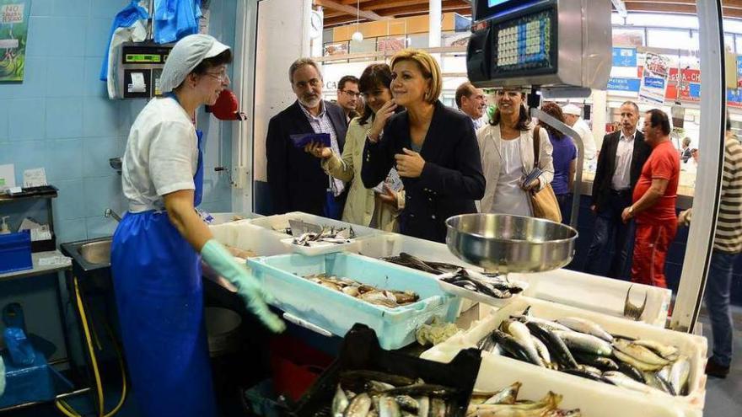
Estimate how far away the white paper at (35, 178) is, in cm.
369.9
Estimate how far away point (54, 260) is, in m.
3.447
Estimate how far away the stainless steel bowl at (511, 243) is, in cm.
160.0
